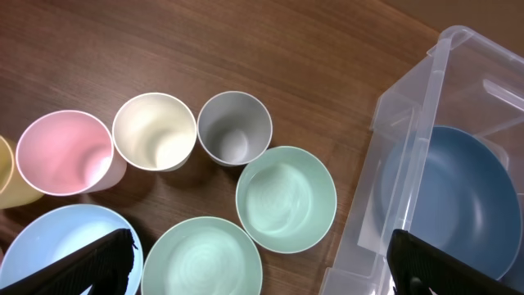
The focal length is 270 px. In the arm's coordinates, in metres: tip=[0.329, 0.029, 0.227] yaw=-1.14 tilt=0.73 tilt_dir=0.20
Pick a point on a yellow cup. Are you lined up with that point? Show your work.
Yellow cup: pixel (19, 193)
Going straight down, the gripper lands at: (224, 225)
Gap right in the image ≈ -0.187 m
Gap up in the image ≈ 0.027 m
Image right, in the arm's axes = (cos(yaw), sin(yaw)) = (cos(-1.14), sin(-1.14)) = (0.418, -0.909)
Image up, in the arm's axes = (-sin(yaw), cos(yaw)) = (0.909, 0.418)
Move = gap right * image right + gap up * image up = -0.187 * (0.418, -0.909) + 0.027 * (0.909, 0.418) = (-0.054, 0.181) m
Goal = tip + move = (0.329, 0.029) + (-0.054, 0.181) = (0.275, 0.210) m
Length of the move = sqrt((-0.054)^2 + 0.181^2) = 0.189 m
Lined up (within 0.02 m)? 0.189 >= 0.02, so no
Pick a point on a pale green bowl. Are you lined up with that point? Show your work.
Pale green bowl: pixel (202, 261)
Going straight down, the gripper lands at: (224, 225)
Gap right in the image ≈ -0.021 m
Gap up in the image ≈ -0.042 m
Image right, in the arm's axes = (cos(yaw), sin(yaw)) = (cos(-1.14), sin(-1.14)) = (0.418, -0.909)
Image up, in the arm's axes = (-sin(yaw), cos(yaw)) = (0.909, 0.418)
Move = gap right * image right + gap up * image up = -0.021 * (0.418, -0.909) + (-0.042) * (0.909, 0.418) = (-0.047, 0.002) m
Goal = tip + move = (0.329, 0.029) + (-0.047, 0.002) = (0.282, 0.031) m
Length of the move = sqrt((-0.047)^2 + 0.002^2) = 0.047 m
Lined up (within 0.02 m)? 0.047 >= 0.02, so no
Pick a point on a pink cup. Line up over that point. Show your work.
Pink cup: pixel (70, 162)
Going straight down, the gripper lands at: (224, 225)
Gap right in the image ≈ -0.169 m
Gap up in the image ≈ 0.065 m
Image right, in the arm's axes = (cos(yaw), sin(yaw)) = (cos(-1.14), sin(-1.14)) = (0.418, -0.909)
Image up, in the arm's axes = (-sin(yaw), cos(yaw)) = (0.909, 0.418)
Move = gap right * image right + gap up * image up = -0.169 * (0.418, -0.909) + 0.065 * (0.909, 0.418) = (-0.012, 0.181) m
Goal = tip + move = (0.329, 0.029) + (-0.012, 0.181) = (0.317, 0.210) m
Length of the move = sqrt((-0.012)^2 + 0.181^2) = 0.181 m
Lined up to begin with (within 0.02 m)? 0.181 >= 0.02, so no
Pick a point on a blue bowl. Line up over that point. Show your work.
Blue bowl: pixel (467, 220)
Going straight down, the gripper lands at: (224, 225)
Gap right in the image ≈ 0.340 m
Gap up in the image ≈ 0.004 m
Image right, in the arm's axes = (cos(yaw), sin(yaw)) = (cos(-1.14), sin(-1.14)) = (0.418, -0.909)
Image up, in the arm's axes = (-sin(yaw), cos(yaw)) = (0.909, 0.418)
Move = gap right * image right + gap up * image up = 0.340 * (0.418, -0.909) + 0.004 * (0.909, 0.418) = (0.146, -0.307) m
Goal = tip + move = (0.329, 0.029) + (0.146, -0.307) = (0.475, -0.278) m
Length of the move = sqrt(0.146^2 + (-0.307)^2) = 0.340 m
Lined up to begin with (within 0.02 m)? 0.340 >= 0.02, so no
